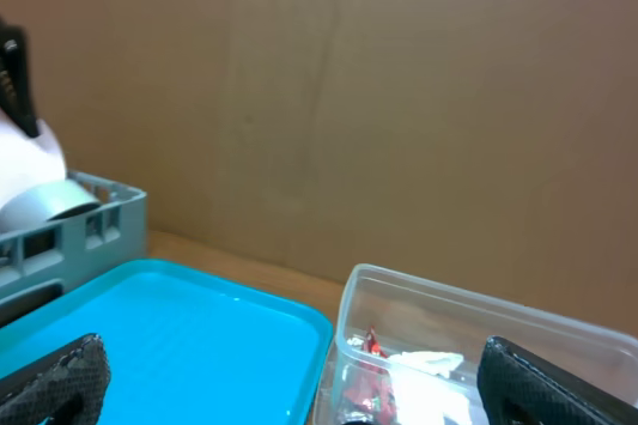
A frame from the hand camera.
remaining gripper advance to the small cup near (59, 199)? Give it in meters. Return JSON. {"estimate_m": 0.336}
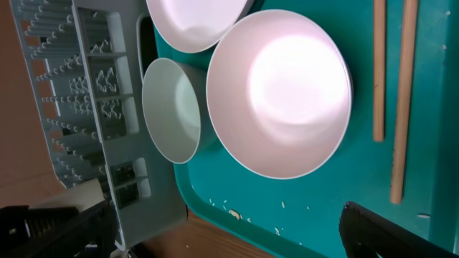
remaining gripper advance to the chopstick near (404, 74)? Give it in meters. Return JSON. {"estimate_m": 0.073}
